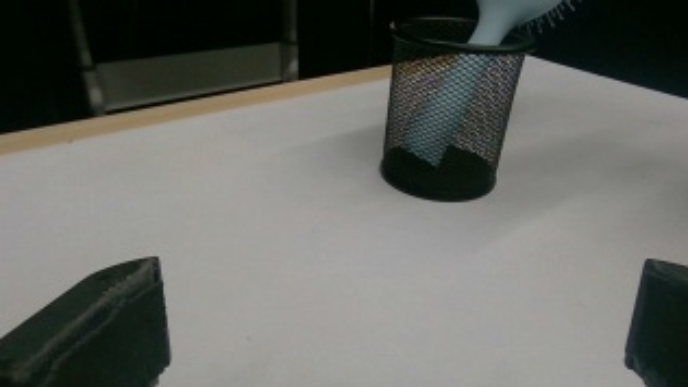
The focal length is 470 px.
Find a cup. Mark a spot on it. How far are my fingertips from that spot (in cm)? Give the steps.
Where the fingertips would meet: pixel (395, 274), depth: about 11.4 cm
Cup: pixel (453, 105), depth: about 27.9 cm
Ahead = object depth - fingertip depth = 27.9 - 11.4 = 16.5 cm
Right of the fingertips: about 4.9 cm
Down from the fingertips: about -8.9 cm
Total distance = sqrt(ahead^2 + right^2 + down^2) = sqrt(16.5^2 + 4.9^2 + (-8.9)^2) = 19.4 cm
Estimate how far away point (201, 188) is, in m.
0.308
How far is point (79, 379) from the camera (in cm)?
6.1
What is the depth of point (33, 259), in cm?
23.9
